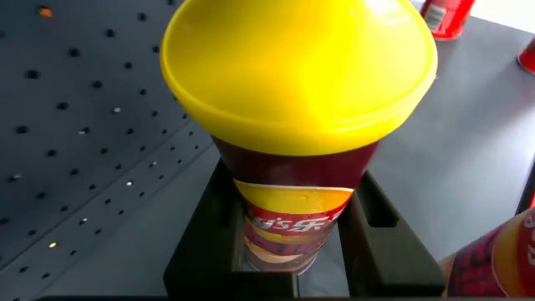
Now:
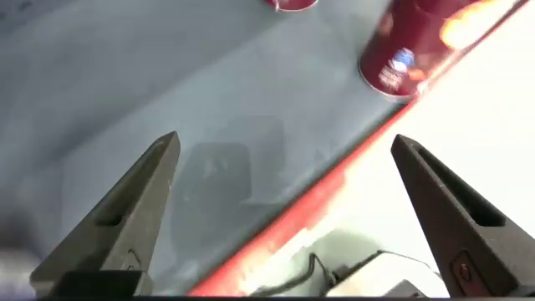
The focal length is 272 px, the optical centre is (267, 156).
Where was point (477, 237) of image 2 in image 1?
on the gripper
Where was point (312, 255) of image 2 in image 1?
out of view
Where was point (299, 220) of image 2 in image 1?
out of view
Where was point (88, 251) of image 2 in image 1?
on the gripper
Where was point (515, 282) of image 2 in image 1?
on the gripper
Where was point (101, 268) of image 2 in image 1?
on the gripper
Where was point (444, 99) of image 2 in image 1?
out of view
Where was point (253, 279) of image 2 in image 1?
out of view
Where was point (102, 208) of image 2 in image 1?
on the gripper
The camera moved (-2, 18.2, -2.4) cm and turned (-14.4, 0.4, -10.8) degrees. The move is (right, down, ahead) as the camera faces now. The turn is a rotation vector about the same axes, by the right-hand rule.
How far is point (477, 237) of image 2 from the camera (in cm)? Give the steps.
Same point in image 1: it moves with the camera, so can't triangulate
Depth by eye: about 7.3 cm
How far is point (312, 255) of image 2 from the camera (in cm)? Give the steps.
Same point in image 1: out of view, so can't triangulate
Depth by eye: about 20.4 cm
